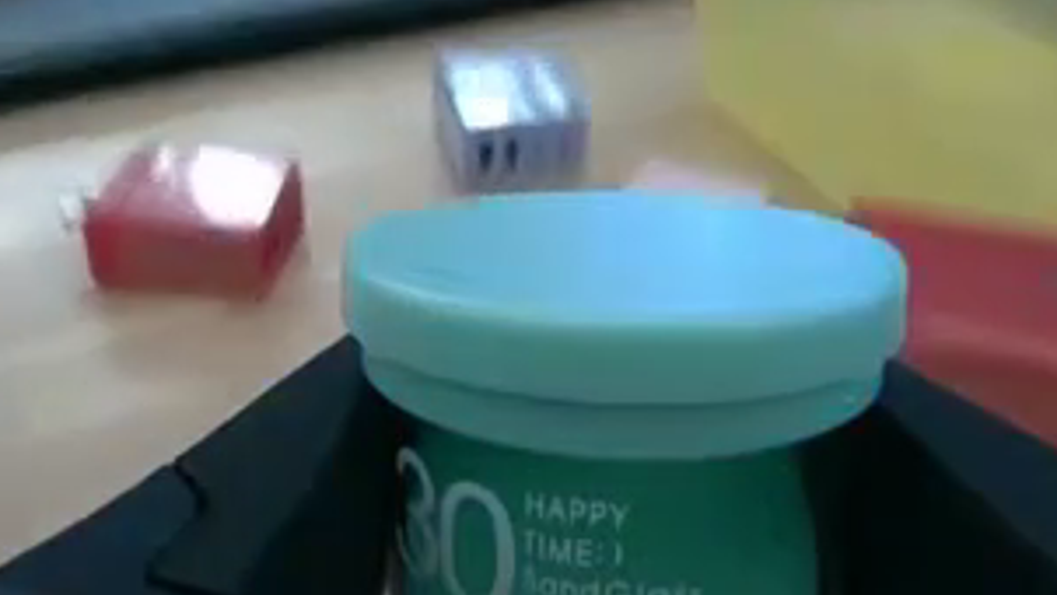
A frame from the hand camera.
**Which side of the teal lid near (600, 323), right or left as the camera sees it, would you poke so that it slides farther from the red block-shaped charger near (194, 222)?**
left

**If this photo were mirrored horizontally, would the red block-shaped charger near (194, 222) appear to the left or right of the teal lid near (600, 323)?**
right

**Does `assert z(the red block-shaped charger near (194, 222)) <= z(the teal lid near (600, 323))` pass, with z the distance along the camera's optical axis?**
no

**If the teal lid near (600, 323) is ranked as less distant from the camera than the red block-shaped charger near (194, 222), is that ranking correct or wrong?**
correct

